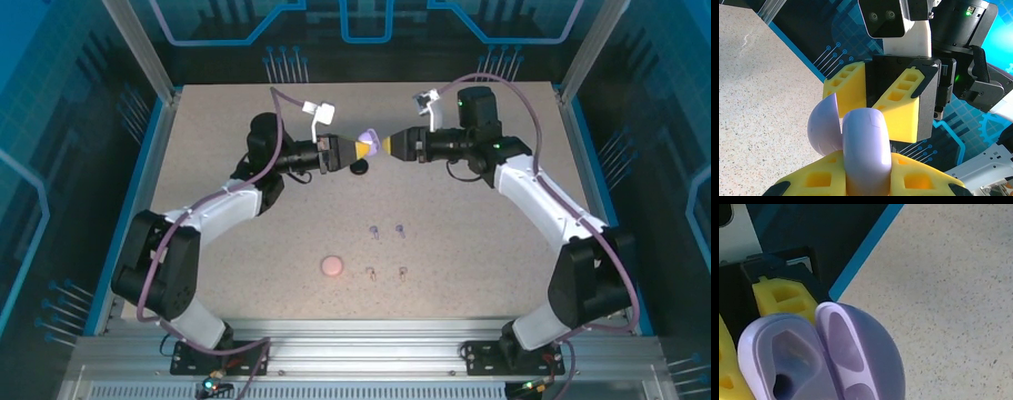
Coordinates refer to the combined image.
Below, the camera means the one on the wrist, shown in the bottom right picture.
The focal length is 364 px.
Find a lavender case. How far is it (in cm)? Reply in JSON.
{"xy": [812, 378], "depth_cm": 11.0}
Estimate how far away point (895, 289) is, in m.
0.593
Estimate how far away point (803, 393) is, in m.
0.107
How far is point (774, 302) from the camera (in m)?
0.144
